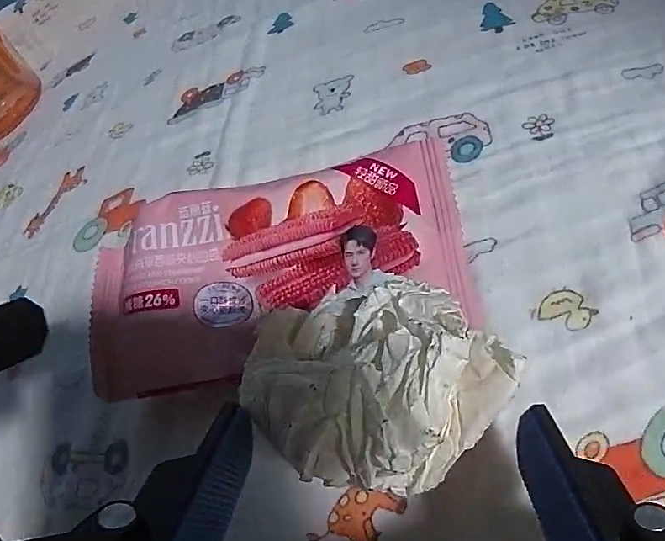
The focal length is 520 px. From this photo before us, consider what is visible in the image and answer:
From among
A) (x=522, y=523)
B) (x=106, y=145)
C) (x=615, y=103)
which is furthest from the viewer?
(x=106, y=145)

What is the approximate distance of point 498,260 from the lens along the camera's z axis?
159 mm

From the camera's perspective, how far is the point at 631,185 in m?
0.156

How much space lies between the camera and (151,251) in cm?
17.2

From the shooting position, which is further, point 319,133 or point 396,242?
point 319,133

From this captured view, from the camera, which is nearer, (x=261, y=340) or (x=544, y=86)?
(x=261, y=340)

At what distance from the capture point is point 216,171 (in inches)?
9.07

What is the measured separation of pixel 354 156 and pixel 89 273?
0.133m

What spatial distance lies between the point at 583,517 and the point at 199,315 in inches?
5.10

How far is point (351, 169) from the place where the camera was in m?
0.174

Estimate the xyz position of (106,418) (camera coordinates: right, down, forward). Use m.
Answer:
(-0.086, 0.055, 0.177)

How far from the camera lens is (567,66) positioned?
19.7cm

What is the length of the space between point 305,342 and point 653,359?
0.317ft

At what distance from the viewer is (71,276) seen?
0.228 meters

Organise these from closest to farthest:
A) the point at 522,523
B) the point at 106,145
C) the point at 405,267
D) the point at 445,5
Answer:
1. the point at 522,523
2. the point at 405,267
3. the point at 445,5
4. the point at 106,145

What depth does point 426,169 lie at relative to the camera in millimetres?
172

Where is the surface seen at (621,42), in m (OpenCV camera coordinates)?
(0.131, -0.107, 0.196)

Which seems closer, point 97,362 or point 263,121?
point 97,362

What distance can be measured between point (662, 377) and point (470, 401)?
0.063m

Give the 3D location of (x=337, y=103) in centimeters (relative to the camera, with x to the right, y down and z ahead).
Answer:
(0.1, -7.6, 22.9)

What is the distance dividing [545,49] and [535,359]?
151mm

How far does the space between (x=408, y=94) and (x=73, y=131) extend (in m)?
0.231

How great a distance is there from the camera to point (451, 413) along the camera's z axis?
0.093m
